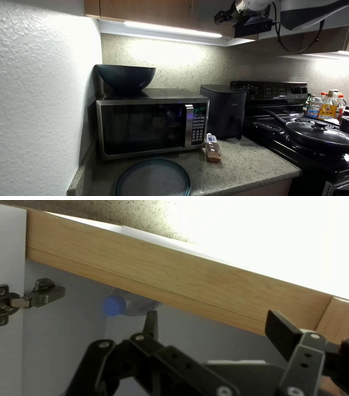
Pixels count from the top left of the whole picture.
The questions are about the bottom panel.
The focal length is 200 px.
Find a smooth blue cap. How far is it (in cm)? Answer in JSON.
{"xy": [114, 305], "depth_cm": 29.5}
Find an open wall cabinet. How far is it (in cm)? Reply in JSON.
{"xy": [62, 330], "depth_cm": 42.1}
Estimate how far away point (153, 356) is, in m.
0.092
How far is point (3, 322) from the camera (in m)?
0.283
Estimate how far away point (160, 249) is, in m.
0.237
